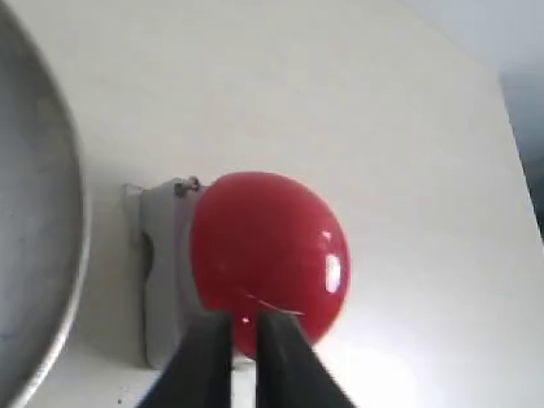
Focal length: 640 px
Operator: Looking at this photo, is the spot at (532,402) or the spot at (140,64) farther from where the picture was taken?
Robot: the spot at (532,402)
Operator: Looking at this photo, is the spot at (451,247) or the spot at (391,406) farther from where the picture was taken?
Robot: the spot at (451,247)
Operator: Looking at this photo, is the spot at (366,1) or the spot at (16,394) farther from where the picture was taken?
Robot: the spot at (366,1)
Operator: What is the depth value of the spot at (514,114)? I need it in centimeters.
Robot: approximately 108.4 centimetres
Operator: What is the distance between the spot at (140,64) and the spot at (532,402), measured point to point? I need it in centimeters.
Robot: approximately 52.4 centimetres
